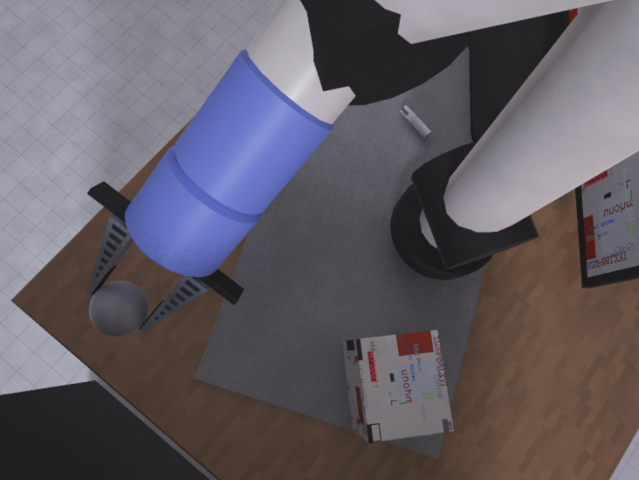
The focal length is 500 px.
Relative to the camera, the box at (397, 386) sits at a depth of 44.3 cm.
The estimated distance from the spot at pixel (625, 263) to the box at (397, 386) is 22.6 cm.
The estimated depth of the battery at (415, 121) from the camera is 58.7 cm.
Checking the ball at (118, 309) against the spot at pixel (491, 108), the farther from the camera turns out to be the spot at pixel (491, 108).
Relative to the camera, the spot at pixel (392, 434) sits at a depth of 43.3 cm.
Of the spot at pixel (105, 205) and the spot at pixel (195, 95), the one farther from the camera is the spot at pixel (195, 95).
